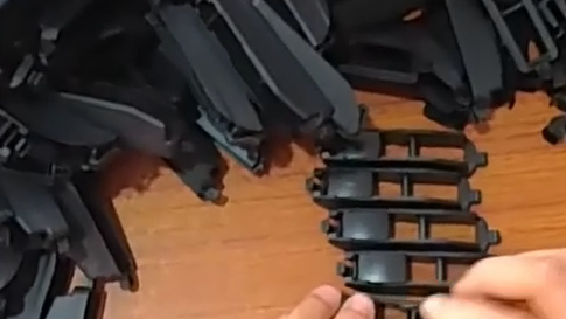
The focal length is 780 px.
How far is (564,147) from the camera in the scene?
0.369m

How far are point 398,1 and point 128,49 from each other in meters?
0.124

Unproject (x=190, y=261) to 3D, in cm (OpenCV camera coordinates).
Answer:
(-4.2, 4.6, 35.4)

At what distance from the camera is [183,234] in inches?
14.08

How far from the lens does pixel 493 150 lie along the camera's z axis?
0.366 meters

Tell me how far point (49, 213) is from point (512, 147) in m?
0.211

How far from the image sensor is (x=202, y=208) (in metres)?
0.361

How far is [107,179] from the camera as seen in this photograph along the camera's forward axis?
0.364 meters

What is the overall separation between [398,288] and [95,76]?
0.159 metres

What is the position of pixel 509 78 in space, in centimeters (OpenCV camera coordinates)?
(10.5, -3.8, 36.5)

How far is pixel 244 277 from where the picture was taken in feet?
1.154

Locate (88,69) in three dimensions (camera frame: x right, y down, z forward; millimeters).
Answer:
(-85, -39, 335)

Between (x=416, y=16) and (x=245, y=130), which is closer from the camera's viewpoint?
(x=245, y=130)

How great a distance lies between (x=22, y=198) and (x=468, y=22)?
0.211m

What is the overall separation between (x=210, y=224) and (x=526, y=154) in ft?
0.494

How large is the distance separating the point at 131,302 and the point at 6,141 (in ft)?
0.316

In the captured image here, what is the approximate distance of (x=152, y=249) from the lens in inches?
14.01

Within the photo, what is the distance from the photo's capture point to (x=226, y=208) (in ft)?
1.183

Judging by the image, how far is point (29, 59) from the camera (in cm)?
30.9

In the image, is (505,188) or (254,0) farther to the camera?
(505,188)
